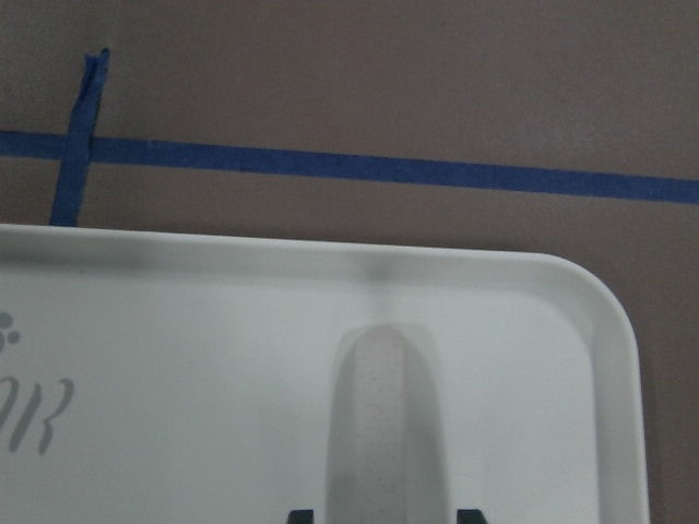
Point column 198, row 459 is how far from the camera?

16.3 centimeters

Let me know the depth of point column 227, row 337.

17.2 centimeters

How far away from the viewer does point column 363, row 22 sit?

20.4 centimeters

